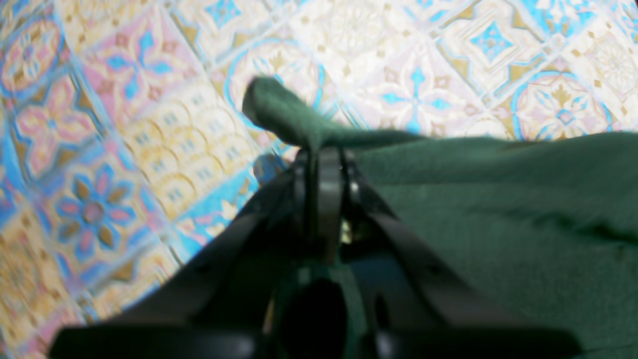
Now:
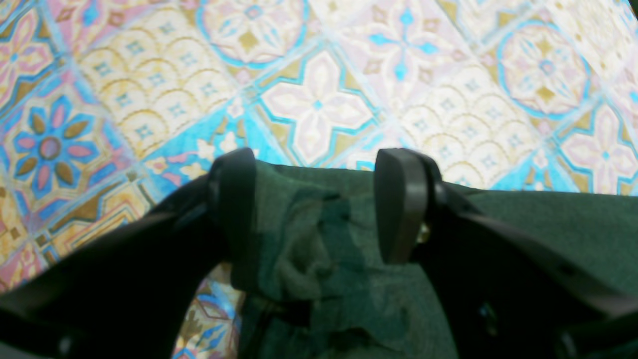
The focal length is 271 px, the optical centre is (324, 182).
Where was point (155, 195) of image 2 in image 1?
[183, 255]
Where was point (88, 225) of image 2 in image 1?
[124, 285]
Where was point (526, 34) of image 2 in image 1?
[540, 85]
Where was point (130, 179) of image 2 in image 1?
[162, 241]
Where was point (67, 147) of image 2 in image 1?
[109, 212]
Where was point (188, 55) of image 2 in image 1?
[216, 122]
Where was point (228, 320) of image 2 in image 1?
out of view
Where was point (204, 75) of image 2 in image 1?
[228, 140]
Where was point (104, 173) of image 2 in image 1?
[140, 235]
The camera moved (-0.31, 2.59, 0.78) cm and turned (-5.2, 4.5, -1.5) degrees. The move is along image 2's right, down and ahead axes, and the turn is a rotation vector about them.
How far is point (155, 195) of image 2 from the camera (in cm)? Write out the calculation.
Match in image 1: (183, 255)
Lens distortion: small
Corrected for the turn = (183, 255) rotated by (5.2, -4.5, 1.5) degrees = (156, 228)
Disparity in y = 228 - 195 = 33 px
Pixels from centre = 228 - 182 = 46 px
Depth = (focal length * move down - pixels from centre * move ahead) / disparity = (271 * 2.59 - 46 * 0.78) / 33 = (701.89 - 35.88) / 33 = 666.01 / 33 = 20.2 cm
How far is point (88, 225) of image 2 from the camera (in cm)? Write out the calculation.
Match in image 1: (124, 285)
Lens distortion: small
Corrected for the turn = (124, 285) rotated by (5.2, -4.5, 1.5) degrees = (93, 258)
Disparity in y = 258 - 225 = 33 px
Pixels from centre = 258 - 182 = 76 px
Depth = (focal length * move down - pixels from centre * move ahead) / disparity = (271 * 2.59 - 76 * 0.78) / 33 = (701.89 - 59.28) / 33 = 642.61 / 33 = 19.5 cm
